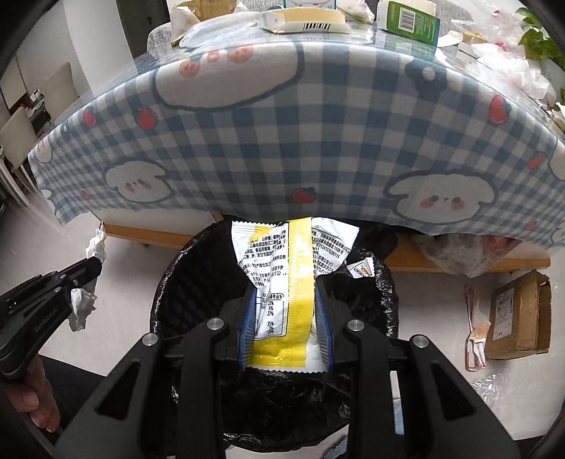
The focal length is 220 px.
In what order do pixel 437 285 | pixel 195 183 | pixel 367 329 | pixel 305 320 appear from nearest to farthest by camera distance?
pixel 367 329 < pixel 305 320 < pixel 195 183 < pixel 437 285

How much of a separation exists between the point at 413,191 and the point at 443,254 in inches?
7.44

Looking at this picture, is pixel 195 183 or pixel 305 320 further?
pixel 195 183

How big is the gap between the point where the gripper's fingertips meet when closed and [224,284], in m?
0.23

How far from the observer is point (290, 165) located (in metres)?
0.17

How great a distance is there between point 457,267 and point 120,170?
19.09 inches

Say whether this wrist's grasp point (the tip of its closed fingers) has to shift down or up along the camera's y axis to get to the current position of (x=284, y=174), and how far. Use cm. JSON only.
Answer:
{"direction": "up", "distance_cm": 8.3}

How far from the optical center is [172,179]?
7.88 inches

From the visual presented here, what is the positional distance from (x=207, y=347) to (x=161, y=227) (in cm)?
39.1

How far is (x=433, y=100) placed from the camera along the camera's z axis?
9.5 centimetres

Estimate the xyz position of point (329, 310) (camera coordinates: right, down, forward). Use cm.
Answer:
(1.7, 3.3, 8.4)

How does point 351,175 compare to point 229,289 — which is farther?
point 229,289

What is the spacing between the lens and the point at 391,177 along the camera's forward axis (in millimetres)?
163

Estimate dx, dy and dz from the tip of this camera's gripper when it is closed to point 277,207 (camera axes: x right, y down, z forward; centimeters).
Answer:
(-1.2, -5.9, 8.8)

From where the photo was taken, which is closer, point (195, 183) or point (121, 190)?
point (195, 183)

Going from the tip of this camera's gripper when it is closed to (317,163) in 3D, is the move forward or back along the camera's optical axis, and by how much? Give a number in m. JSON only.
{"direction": "forward", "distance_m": 0.034}

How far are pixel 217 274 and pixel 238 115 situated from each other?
0.24 metres

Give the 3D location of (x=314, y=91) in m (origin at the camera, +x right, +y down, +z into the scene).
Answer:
(0.016, -0.083, 0.111)

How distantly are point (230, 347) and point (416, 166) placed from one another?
0.561 feet

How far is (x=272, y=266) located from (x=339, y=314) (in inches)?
1.66

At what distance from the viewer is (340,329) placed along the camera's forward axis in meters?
0.07

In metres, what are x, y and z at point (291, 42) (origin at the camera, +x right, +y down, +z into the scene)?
(0.002, -0.106, 0.090)

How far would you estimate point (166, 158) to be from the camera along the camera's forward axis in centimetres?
17.4

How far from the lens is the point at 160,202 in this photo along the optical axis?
0.24 metres

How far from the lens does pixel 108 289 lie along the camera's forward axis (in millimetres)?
506

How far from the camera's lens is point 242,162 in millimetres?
170

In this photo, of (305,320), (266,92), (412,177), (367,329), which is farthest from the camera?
(412,177)
